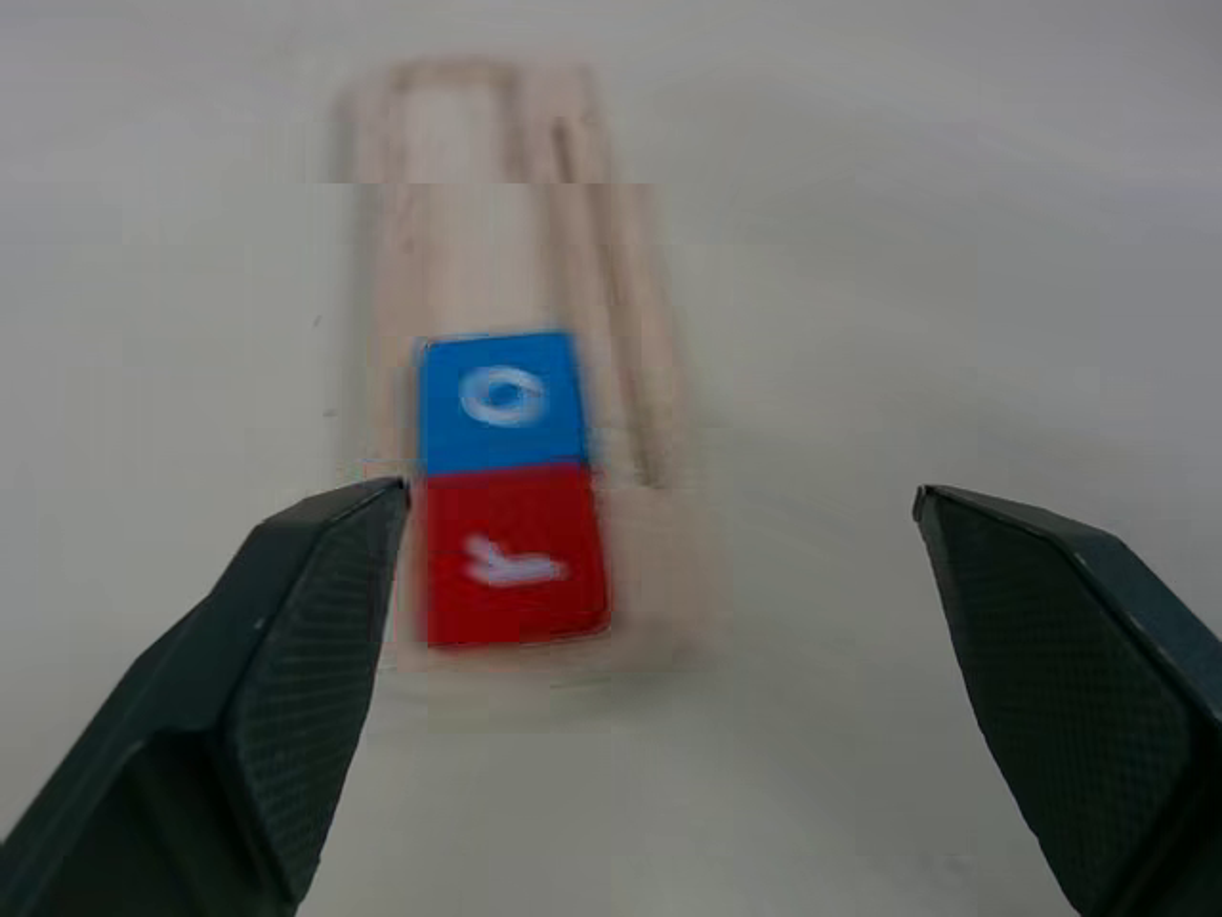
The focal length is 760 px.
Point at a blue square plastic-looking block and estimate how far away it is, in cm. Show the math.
Location: (499, 396)
Edges: (420, 408), (579, 394)
Size in pixels = √((579 − 420)² + (408 − 394)²) = 160 px
Actual size ≈ 3.2 cm
Distance from the camera = focal length × actual size ÷ size in pixels = 760 × 3.2 ÷ 160 = 15.2 cm
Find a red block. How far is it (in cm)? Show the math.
Location: (516, 574)
Edges: (425, 562), (600, 549)
Size in pixels = √((600 − 425)² + (562 − 549)²) = 175 px
Actual size ≈ 3.1 cm
Distance from the camera = focal length × actual size ÷ size in pixels = 760 × 3.1 ÷ 175 = 13.5 cm
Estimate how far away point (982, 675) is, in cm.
8.7
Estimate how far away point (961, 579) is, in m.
0.092
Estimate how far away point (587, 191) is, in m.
0.210
